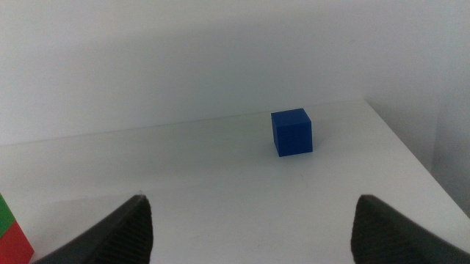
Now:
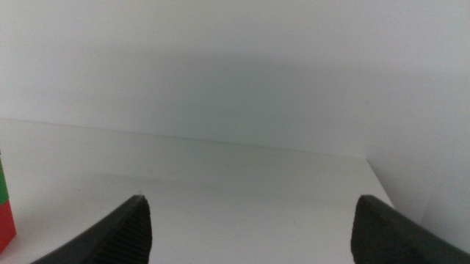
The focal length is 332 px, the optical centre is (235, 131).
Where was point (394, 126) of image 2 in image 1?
[385, 58]
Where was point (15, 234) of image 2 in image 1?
[33, 252]
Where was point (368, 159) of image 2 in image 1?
[366, 98]
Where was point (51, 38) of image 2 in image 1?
[21, 55]
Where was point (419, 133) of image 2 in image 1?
[412, 59]
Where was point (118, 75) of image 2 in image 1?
[98, 76]
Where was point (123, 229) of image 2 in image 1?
on the gripper
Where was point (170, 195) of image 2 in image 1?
[176, 179]
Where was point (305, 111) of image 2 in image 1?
[291, 65]
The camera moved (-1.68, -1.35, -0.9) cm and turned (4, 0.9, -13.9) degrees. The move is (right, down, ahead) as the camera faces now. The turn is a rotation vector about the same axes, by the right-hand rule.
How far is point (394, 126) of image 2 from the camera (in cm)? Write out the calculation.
Same point in image 1: (385, 58)
Lens distortion: small
Without the rotation = (385, 58) rotated by (-4, -0.9, 13.9) degrees = (388, 119)
Disparity in y = 119 − 126 = -7 px, too small to triangulate
Estimated depth ≈ 62.7 cm
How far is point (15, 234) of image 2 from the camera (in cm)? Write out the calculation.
Same point in image 1: (33, 252)
Lens distortion: small
Without the rotation = (33, 252) rotated by (-4, -0.9, 13.9) degrees = (-6, 225)
Disparity in x = -6 − 15 = -21 px
Pixels from centre = -6 − 235 = -241 px
Depth = (focal length × move right − pixels from centre × move ahead) / disparity = (332 × (-1.68) − (-241) × (-0.9)) / (-21) = (-557.76 − 216.9) / (-21) = -774.66 / (-21) = 36.9 cm
